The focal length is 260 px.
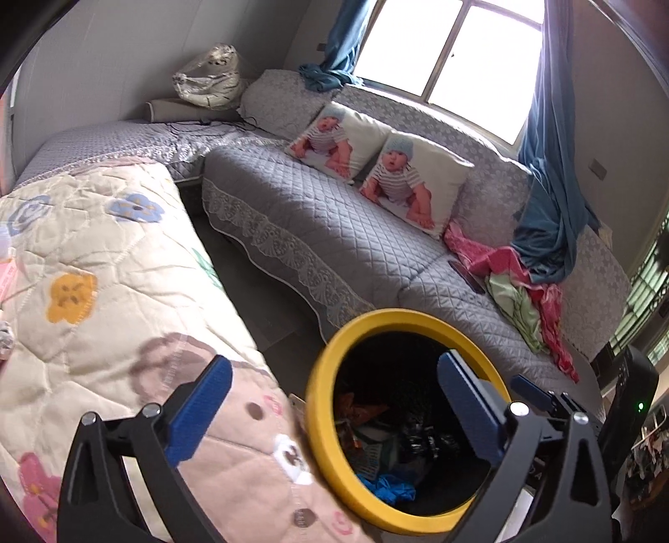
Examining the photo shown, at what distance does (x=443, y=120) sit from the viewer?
97.5 cm

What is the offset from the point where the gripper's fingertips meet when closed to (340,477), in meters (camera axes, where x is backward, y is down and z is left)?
(-0.019, 0.107, -0.004)

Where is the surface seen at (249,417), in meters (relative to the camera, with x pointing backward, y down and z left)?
(-0.151, 0.090, 0.058)

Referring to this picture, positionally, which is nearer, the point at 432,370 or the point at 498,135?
the point at 432,370

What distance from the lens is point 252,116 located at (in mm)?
1456

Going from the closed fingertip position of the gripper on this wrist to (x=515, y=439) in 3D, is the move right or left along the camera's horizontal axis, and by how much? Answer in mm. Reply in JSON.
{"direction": "right", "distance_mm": 51}

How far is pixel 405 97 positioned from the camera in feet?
4.411

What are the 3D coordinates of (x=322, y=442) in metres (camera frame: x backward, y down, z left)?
(-0.169, 0.120, 0.010)

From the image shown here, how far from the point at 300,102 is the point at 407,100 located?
0.630 meters

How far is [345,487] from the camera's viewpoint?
145 millimetres

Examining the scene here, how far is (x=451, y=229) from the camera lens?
93.3 cm

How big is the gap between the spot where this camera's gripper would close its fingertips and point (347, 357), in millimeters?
148

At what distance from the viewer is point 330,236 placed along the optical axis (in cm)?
65.1

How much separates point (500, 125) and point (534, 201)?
81.3 cm

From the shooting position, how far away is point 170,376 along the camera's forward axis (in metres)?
0.135

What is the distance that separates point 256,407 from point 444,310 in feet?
1.673

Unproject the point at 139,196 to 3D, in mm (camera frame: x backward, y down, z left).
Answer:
(-255, -117, 263)

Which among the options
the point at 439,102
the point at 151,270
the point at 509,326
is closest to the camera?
the point at 151,270

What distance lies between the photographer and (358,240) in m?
0.641

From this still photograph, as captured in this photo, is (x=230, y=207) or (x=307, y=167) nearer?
(x=230, y=207)

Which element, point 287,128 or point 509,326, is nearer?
point 509,326

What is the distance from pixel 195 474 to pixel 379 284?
21.49 inches

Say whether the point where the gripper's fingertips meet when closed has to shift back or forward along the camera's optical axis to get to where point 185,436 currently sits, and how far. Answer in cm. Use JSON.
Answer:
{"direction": "back", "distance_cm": 6.7}

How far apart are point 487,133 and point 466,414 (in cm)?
173.3

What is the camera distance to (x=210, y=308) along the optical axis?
0.216 meters

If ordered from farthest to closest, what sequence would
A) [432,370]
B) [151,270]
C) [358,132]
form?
1. [358,132]
2. [432,370]
3. [151,270]

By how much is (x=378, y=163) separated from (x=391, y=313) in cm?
87.3
